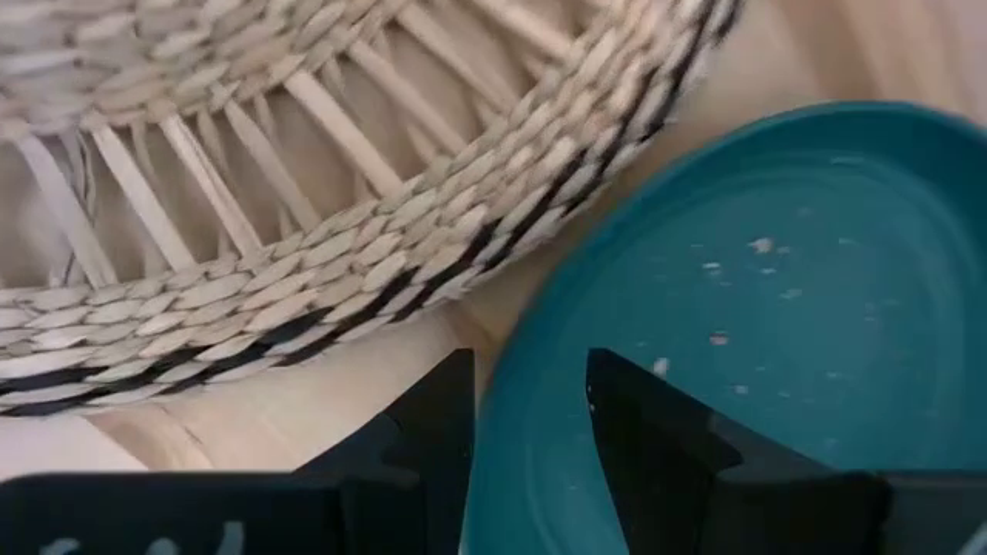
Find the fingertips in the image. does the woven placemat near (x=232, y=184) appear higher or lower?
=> In the image, the woven placemat near (x=232, y=184) appears higher than the fingertips.
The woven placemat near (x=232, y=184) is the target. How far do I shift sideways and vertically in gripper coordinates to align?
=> Move the gripper 6.9 centimeters to the left and 3.6 centimeters up.
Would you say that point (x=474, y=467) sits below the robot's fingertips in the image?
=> Yes.
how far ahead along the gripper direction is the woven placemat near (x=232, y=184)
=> 1.7 centimeters along the approach axis.
